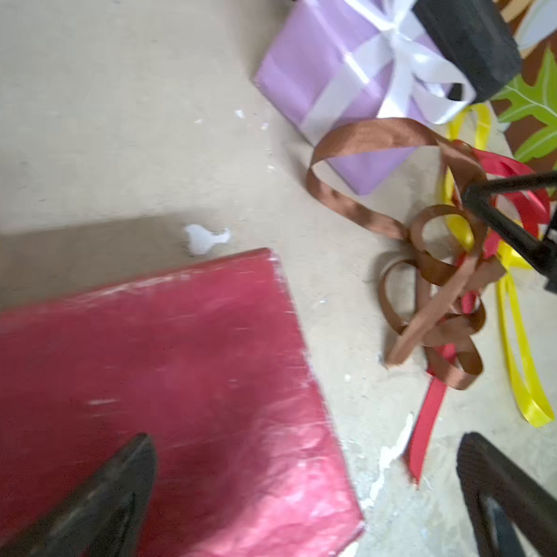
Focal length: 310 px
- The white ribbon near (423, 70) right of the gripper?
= Yes
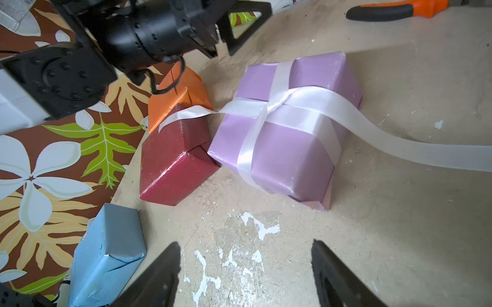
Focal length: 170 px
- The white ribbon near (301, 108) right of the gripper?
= Yes
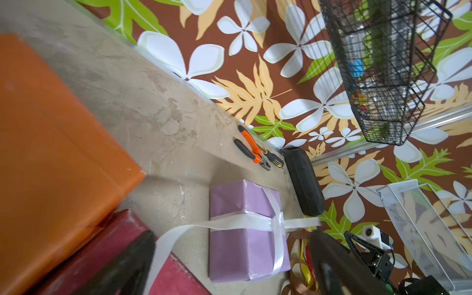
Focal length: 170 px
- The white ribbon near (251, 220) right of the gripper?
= Yes
